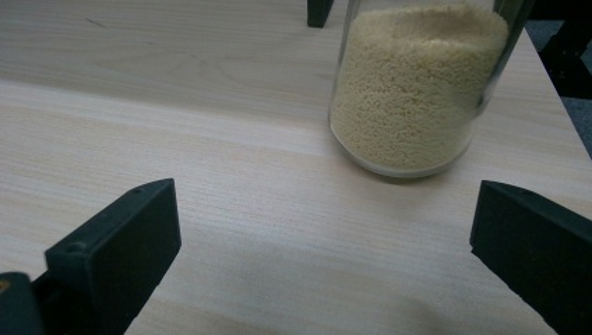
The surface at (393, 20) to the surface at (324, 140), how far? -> 6.9 cm
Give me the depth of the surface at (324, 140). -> 15.5 cm
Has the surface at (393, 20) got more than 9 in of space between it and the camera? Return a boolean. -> false
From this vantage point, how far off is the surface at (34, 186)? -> 14.1 cm
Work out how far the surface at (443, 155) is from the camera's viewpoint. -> 12.1 cm
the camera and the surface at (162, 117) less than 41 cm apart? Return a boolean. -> true
